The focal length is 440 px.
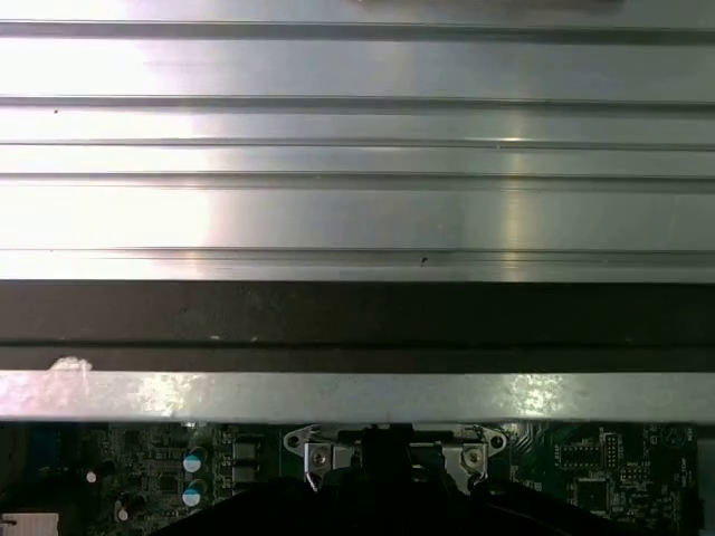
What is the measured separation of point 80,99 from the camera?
226 millimetres

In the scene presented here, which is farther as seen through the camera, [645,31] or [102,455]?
[645,31]

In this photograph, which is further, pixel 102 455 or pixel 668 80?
pixel 668 80

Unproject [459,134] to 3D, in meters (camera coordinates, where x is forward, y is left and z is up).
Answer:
(0.233, -0.055, 0.074)

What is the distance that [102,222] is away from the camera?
230 mm

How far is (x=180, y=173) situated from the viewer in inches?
9.13

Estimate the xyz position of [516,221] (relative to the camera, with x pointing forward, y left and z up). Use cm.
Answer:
(24.1, -8.8, 2.9)

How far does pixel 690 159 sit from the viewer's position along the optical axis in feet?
0.772

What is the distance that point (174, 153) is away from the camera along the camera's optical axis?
0.230 metres

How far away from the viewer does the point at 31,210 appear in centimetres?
22.5

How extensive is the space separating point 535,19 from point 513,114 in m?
0.053

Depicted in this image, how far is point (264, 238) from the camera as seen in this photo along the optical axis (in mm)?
238

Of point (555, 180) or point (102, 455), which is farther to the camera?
point (555, 180)

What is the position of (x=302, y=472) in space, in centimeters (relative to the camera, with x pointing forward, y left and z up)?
(20.5, 2.5, -9.3)

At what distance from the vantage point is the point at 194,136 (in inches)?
9.04

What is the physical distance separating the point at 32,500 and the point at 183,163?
16.6cm

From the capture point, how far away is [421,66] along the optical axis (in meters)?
0.233

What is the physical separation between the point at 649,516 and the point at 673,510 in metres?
0.011

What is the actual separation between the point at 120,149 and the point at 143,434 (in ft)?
0.470

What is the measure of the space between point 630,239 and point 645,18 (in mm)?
118

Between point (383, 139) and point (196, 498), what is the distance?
0.196 m
